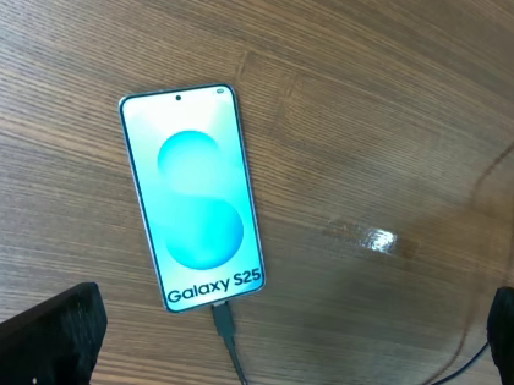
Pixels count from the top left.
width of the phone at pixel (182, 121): 70 mm
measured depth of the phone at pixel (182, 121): 247 mm
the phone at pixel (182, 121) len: 145 mm
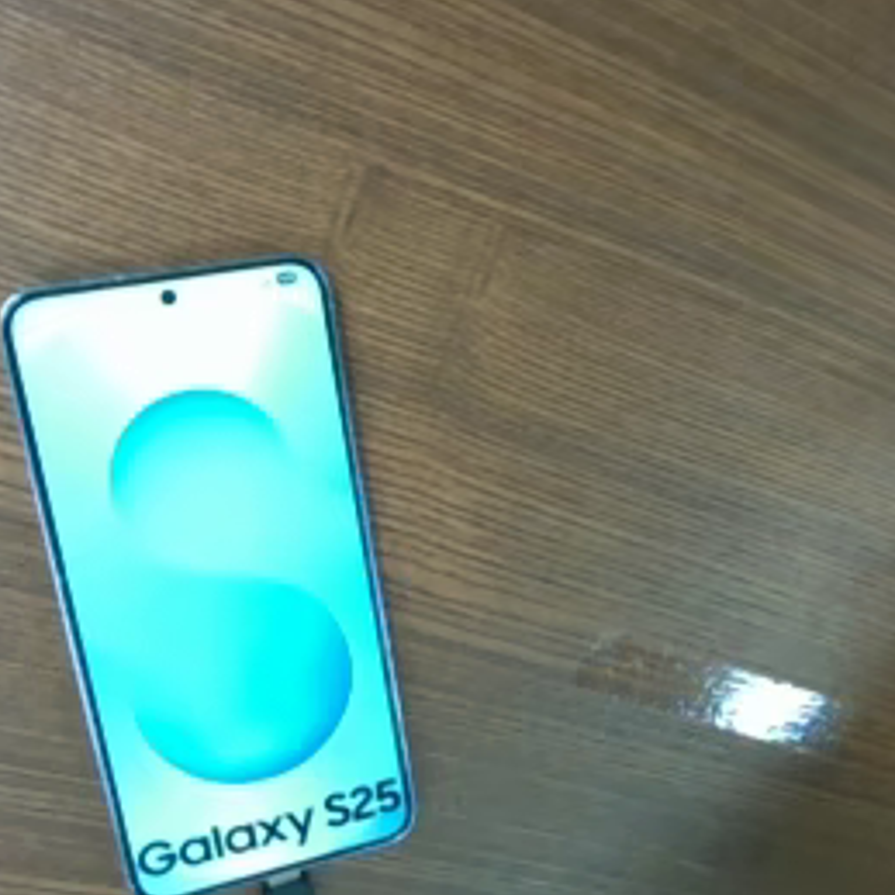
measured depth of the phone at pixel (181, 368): 247 mm
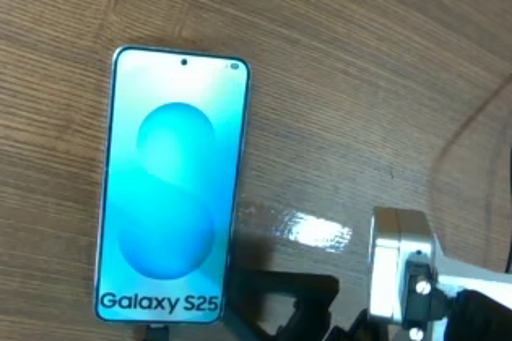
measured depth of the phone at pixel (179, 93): 265 mm
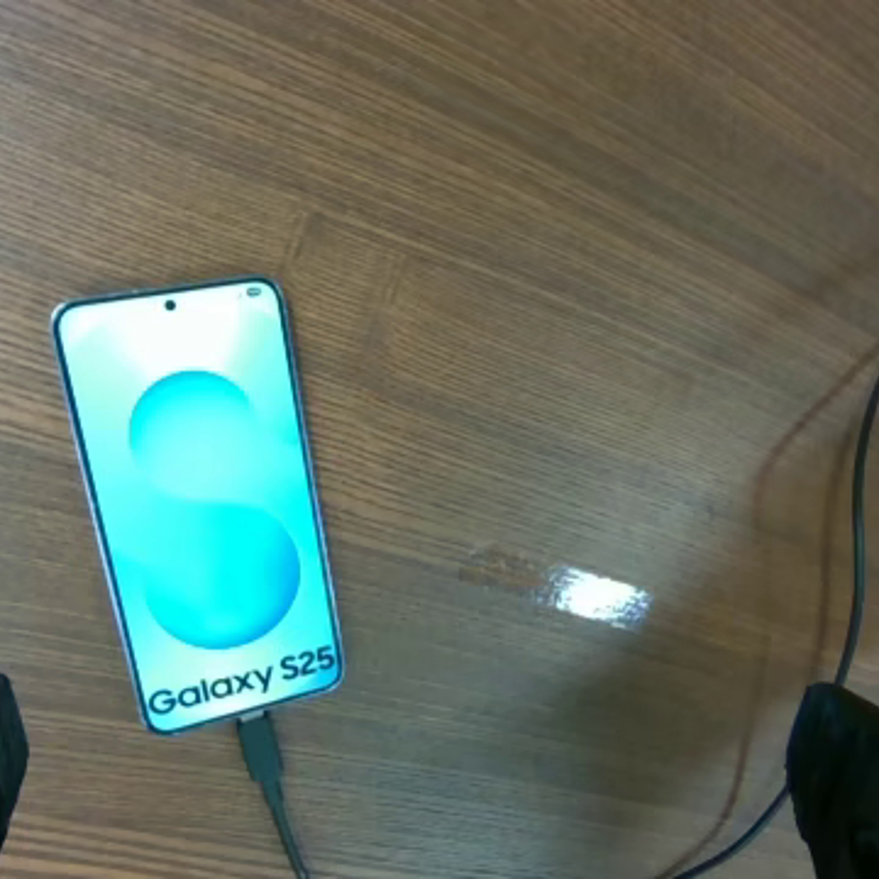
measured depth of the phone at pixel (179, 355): 247 mm
